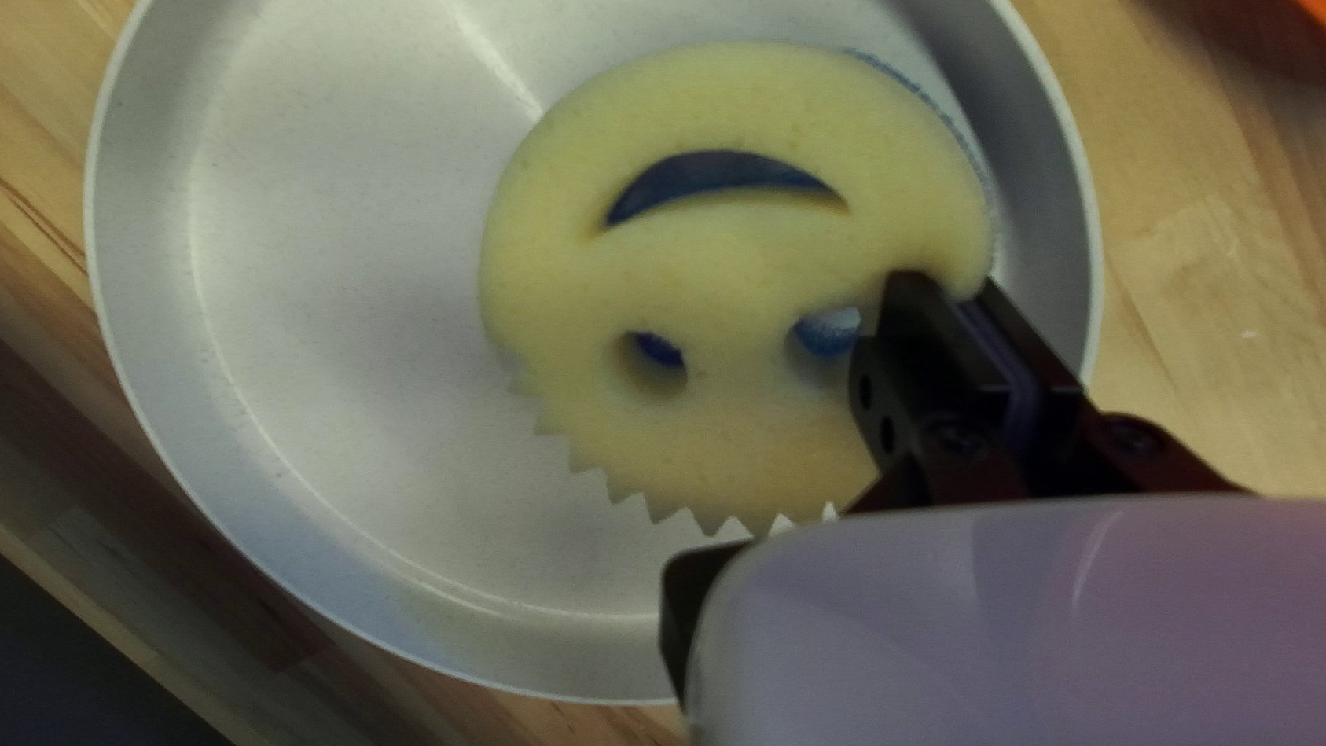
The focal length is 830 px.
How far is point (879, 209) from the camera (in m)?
0.144
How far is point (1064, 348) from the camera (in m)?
0.199
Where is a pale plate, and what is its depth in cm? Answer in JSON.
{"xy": [301, 289], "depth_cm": 23.6}
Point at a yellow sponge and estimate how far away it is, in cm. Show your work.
Location: (728, 266)
Edge pixels: (606, 474), (841, 51)
Span in the image = sqrt((841 - 606)^2 + (474 - 51)^2) = 484 px
Actual span ≈ 9.6 cm
Distance = focal length * actual span / span in the image = 830 * 9.6 / 484 = 16.5 cm
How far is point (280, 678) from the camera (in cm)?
32.2
